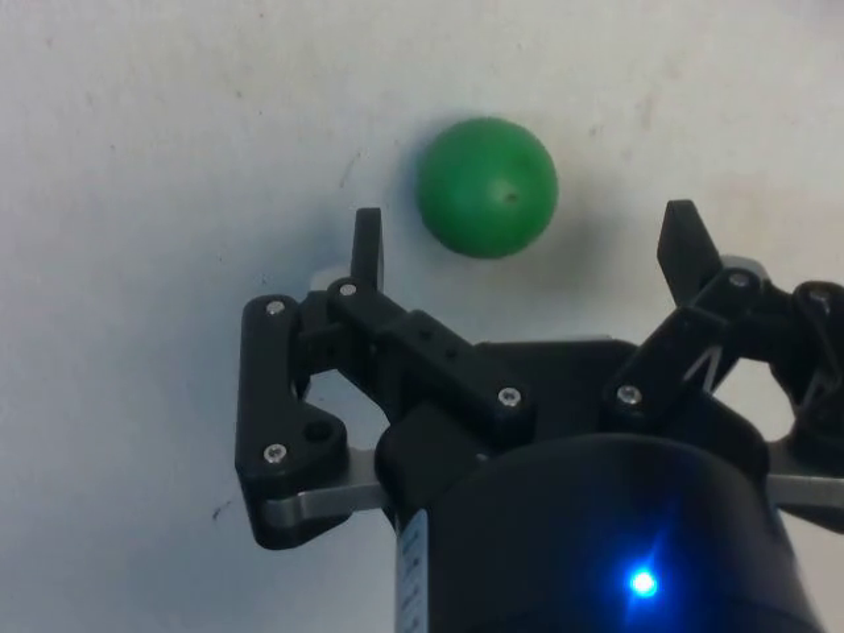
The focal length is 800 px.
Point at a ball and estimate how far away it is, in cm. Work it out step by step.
Position in the image: (487, 186)
Opposite edges: (416, 187), (558, 187)
Size in the image = 558 − 416 = 142 px
Real size ≈ 4.3 cm
Depth = focal length × real size ÷ size in the image = 800 × 4.3 ÷ 142 = 24.2 cm
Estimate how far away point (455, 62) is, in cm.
24.6
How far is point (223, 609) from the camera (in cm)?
39.8
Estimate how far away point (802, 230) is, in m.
0.288
